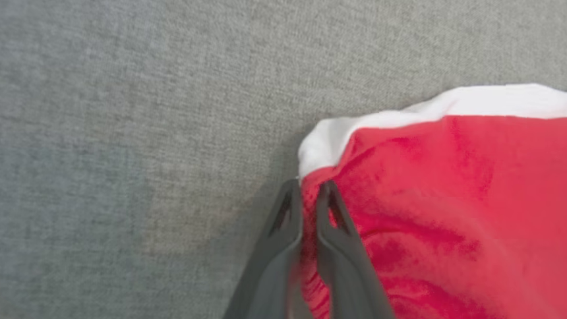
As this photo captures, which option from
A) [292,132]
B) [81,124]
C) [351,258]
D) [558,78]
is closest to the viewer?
[351,258]

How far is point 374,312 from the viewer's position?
2.37 inches

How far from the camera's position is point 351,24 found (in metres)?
0.13

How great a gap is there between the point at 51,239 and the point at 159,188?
3.2cm

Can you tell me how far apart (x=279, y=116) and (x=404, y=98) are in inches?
2.27

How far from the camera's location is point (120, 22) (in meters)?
0.10

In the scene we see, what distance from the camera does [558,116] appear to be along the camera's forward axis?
0.17m

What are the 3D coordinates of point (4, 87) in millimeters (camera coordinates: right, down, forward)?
(-74, -19, 86)

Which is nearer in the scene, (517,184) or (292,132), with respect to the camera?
(292,132)

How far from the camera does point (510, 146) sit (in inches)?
6.15

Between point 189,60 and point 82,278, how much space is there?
73 millimetres

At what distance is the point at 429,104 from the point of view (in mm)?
135

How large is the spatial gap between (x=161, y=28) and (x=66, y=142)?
0.143 ft

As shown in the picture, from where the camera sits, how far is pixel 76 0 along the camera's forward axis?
0.09m

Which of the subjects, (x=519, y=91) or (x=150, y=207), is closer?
(x=150, y=207)

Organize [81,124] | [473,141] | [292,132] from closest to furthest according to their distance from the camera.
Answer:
[81,124] → [292,132] → [473,141]

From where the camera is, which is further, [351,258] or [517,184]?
[517,184]

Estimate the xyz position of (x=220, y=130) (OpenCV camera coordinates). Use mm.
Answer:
(-21, -10, 107)

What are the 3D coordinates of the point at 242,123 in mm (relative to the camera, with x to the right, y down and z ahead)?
(-14, -12, 110)

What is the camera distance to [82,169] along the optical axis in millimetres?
93

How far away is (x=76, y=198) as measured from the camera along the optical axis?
93mm

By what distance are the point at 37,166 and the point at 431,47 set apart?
0.15 m
